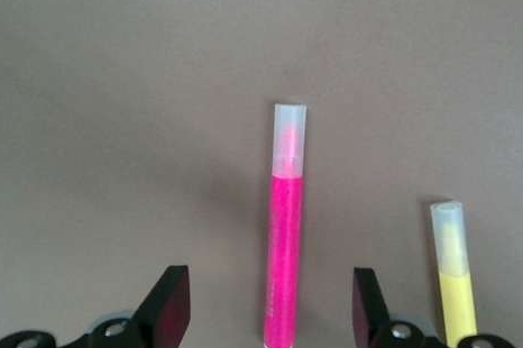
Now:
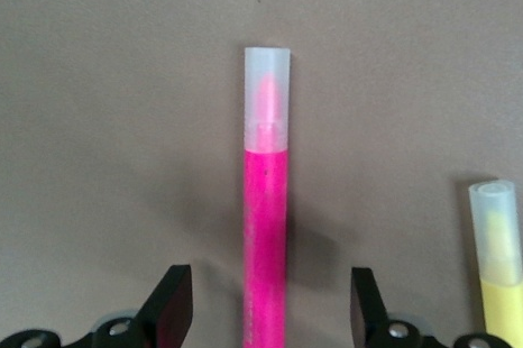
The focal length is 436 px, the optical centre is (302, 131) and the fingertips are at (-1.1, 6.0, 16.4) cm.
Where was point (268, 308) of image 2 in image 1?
[285, 291]
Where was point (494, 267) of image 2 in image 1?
[448, 263]
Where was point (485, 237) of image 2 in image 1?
[441, 241]
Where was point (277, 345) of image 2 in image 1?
[291, 318]
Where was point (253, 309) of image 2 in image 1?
[274, 291]
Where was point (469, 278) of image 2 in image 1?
[430, 271]
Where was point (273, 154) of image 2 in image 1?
[292, 179]
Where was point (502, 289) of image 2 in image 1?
[453, 279]
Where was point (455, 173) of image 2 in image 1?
[420, 195]
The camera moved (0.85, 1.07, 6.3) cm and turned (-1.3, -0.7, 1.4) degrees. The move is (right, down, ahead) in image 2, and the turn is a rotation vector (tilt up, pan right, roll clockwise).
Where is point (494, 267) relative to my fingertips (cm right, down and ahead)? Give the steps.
Same point in image 1: (448, 263)
Lens distortion: small
Corrected for the turn = (448, 263) rotated by (1.3, 0.7, -1.4) degrees = (456, 249)
Shift in x = 456 - 494 = -38 px
Pixels from centre = 456 - 302 = 154 px
Depth = (focal length · move right - pixels from centre · move ahead) / shift = (436 · 0.85 - 154 · 6.3) / (-38) = (370.6 - 970.2) / (-38) = -599.6 / (-38) = 15.8 cm
Right of the camera = (x - centre x) · depth / focal length = (494 - 302) · 15.8 / 436 = 7.0 cm
Down from the camera = (y - centre y) · depth / focal length = (267 - 131) · 15.8 / 436 = 4.9 cm
Offset = (right, down, depth) - fingertips = (7.0, 4.9, 15.8) - (-1.1, 6.0, 16.4) = (8.1, -1.1, -0.6) cm
Would the fingertips close on that exact spot? no
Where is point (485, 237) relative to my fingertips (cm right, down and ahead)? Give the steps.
Same point in image 1: (441, 241)
Lens distortion: small
Corrected for the turn = (441, 241) rotated by (1.3, 0.7, -1.4) degrees = (449, 227)
Shift in x = 449 - 485 = -36 px
Pixels from centre = 449 - 302 = 147 px
Depth = (focal length · move right - pixels from centre · move ahead) / shift = (436 · 0.85 - 147 · 6.3) / (-36) = (370.6 - 926.1) / (-36) = -555.5 / (-36) = 15.4 cm
Right of the camera = (x - centre x) · depth / focal length = (485 - 302) · 15.4 / 436 = 6.5 cm
Down from the camera = (y - centre y) · depth / focal length = (237 - 131) · 15.4 / 436 = 3.7 cm
Offset = (right, down, depth) - fingertips = (6.5, 3.7, 15.4) - (-1.1, 6.0, 16.4) = (7.6, -2.3, -1.0) cm
Would the fingertips close on that exact spot? no
